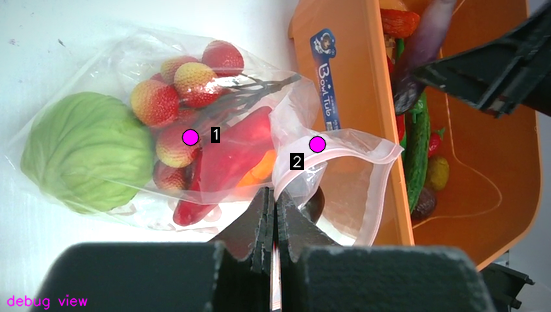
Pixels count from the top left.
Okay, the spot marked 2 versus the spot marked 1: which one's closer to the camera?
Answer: The spot marked 2.
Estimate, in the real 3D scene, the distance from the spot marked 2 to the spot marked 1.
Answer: 13.4 centimetres.
